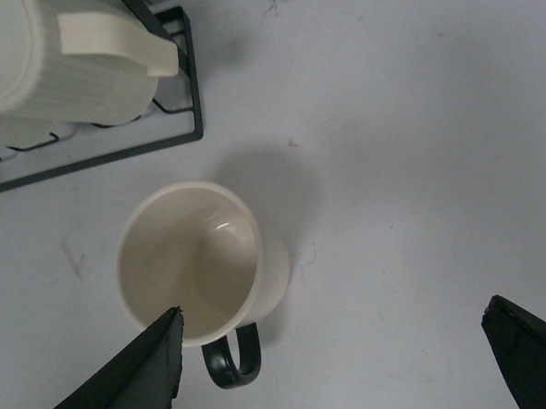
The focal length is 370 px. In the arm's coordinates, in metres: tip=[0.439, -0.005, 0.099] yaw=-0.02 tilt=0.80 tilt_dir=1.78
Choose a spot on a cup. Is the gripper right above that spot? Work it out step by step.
Cup: pixel (197, 264)
Where the gripper would land: (350, 316)
Gap right in the image ~ -0.122 m
Gap up in the image ~ 0.040 m
Image right, in the arm's axes = (cos(yaw), sin(yaw)) = (cos(-0.02), sin(-0.02)) = (1.000, -0.020)
Image up, in the arm's axes = (-sin(yaw), cos(yaw)) = (0.020, 1.000)
Move = gap right * image right + gap up * image up = -0.122 * (1.000, -0.020) + 0.040 * (0.020, 1.000) = (-0.121, 0.042) m
Target = tip + move = (0.439, -0.005) + (-0.121, 0.042) = (0.318, 0.037) m
Length of the move = sqrt((-0.121)**2 + 0.042**2) = 0.128 m
Lined up (within 0.02 m)? 0.128 >= 0.02, so no
